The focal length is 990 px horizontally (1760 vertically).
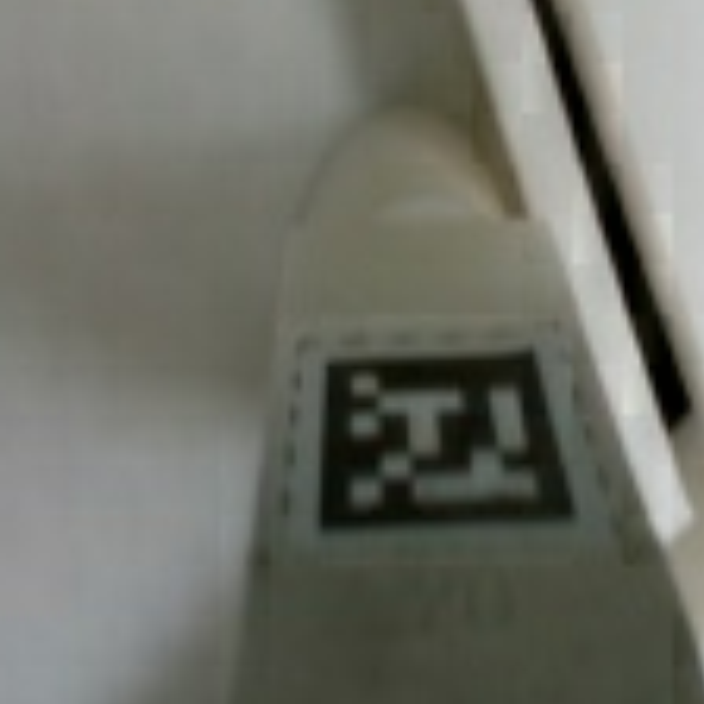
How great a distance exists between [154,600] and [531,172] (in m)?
0.07

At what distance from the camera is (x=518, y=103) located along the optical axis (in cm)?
11.4

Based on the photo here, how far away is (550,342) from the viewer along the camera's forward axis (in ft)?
0.31

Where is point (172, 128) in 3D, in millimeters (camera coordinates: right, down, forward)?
(-25, -17, 137)

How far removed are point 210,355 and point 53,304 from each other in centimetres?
2.2

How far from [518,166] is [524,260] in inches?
0.55

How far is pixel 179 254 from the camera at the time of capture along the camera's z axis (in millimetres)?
140

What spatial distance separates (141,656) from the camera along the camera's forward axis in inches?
6.00

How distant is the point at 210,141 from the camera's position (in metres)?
0.14

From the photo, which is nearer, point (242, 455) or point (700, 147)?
point (700, 147)

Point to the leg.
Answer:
[449, 462]

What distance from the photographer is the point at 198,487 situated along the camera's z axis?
148 mm

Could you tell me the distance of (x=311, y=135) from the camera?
0.14m

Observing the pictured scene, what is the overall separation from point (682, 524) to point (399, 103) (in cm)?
4.9

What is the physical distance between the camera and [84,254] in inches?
5.50

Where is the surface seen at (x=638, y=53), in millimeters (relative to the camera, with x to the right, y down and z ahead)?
(32, -19, 111)

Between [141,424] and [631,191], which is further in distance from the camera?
[141,424]
